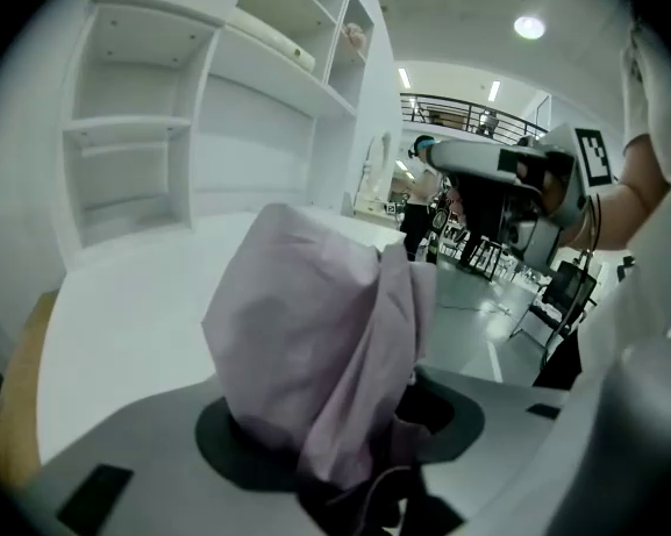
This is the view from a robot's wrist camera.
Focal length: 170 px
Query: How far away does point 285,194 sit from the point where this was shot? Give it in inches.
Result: 33.5
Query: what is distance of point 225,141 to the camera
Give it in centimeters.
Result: 49.8
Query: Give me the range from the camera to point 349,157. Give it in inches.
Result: 31.9
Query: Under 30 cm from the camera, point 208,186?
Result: no
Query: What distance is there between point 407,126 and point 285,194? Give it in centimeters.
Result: 405.4
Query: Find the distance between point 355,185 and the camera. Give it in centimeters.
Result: 146.0
